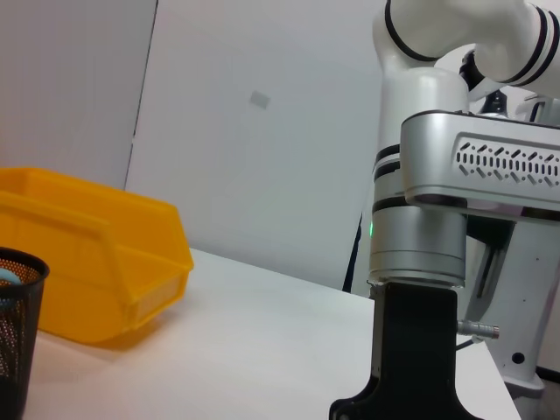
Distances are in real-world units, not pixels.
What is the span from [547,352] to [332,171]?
232.1 centimetres

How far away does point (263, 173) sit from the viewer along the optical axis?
882mm

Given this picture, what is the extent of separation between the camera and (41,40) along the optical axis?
0.63 m

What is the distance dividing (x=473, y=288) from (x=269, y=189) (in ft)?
4.79

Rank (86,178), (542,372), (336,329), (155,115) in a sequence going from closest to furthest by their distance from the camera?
(336,329) < (86,178) < (155,115) < (542,372)

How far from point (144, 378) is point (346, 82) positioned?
0.57 m

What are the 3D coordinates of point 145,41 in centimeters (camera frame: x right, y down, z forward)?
(-20.9, -27.8, 87.4)

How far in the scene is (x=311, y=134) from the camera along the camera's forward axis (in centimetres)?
86.3

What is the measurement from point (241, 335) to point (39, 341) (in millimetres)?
204

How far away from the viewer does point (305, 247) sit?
886mm

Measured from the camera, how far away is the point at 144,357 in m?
0.49

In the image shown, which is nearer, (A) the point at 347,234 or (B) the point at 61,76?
(B) the point at 61,76

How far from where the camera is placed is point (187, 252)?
58.7 centimetres

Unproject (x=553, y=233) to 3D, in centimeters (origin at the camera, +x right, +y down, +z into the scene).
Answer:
(98.1, 7.5, 189.4)

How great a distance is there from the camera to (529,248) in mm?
1926

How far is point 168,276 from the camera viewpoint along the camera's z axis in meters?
0.54

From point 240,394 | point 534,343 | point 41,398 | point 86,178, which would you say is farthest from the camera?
point 534,343

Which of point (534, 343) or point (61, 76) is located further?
point (534, 343)

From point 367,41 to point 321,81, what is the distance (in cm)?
9.3

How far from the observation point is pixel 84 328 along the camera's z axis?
1.574ft

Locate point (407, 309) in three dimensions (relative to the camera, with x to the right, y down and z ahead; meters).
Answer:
(0.081, 0.059, 0.326)

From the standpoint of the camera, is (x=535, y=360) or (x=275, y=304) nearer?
(x=275, y=304)

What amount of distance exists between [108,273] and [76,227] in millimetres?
48
